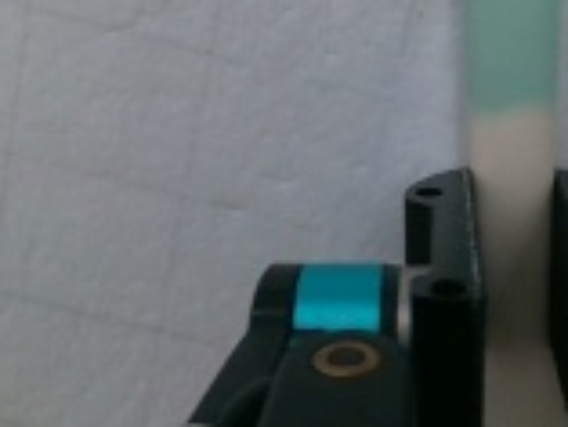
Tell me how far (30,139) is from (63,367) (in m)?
0.033

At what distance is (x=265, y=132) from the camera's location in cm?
10.5

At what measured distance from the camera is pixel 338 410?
2.52 inches

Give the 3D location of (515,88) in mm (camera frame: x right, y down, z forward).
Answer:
(29, -16, 96)

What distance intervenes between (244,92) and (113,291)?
3.4cm

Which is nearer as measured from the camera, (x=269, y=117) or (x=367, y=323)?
(x=367, y=323)

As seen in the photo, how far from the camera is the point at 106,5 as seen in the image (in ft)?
0.343

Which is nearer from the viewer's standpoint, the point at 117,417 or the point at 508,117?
the point at 508,117

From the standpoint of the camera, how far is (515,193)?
0.088 meters

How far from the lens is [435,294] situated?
0.231ft

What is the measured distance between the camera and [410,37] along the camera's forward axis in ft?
0.325

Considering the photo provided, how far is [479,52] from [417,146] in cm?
1.4

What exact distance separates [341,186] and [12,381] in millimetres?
55

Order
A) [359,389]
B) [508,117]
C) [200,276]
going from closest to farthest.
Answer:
[359,389] < [508,117] < [200,276]

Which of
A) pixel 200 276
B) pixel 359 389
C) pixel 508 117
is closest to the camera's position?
pixel 359 389

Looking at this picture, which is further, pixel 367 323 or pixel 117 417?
pixel 117 417

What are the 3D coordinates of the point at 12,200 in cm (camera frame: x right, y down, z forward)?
(-3.5, -0.2, 11.4)

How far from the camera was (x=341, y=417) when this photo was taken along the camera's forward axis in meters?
0.063

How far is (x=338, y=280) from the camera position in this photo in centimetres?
7.9

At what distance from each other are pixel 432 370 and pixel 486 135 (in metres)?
0.032

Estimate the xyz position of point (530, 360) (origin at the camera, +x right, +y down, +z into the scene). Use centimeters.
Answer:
(3.0, 1.8, 9.3)

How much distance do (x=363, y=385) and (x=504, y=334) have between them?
0.109 feet

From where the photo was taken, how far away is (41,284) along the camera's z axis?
116mm
